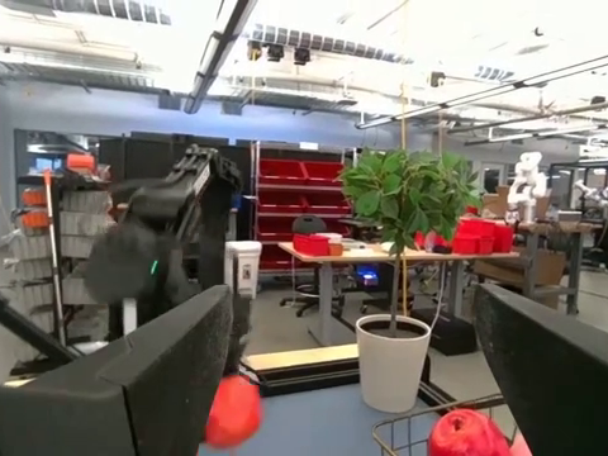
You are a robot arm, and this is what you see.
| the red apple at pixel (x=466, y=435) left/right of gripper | right |
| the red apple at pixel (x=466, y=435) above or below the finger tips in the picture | below |
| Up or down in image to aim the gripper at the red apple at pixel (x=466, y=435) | down |
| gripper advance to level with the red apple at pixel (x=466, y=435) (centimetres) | 21.3 |
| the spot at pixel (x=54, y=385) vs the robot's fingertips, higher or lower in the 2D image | lower |
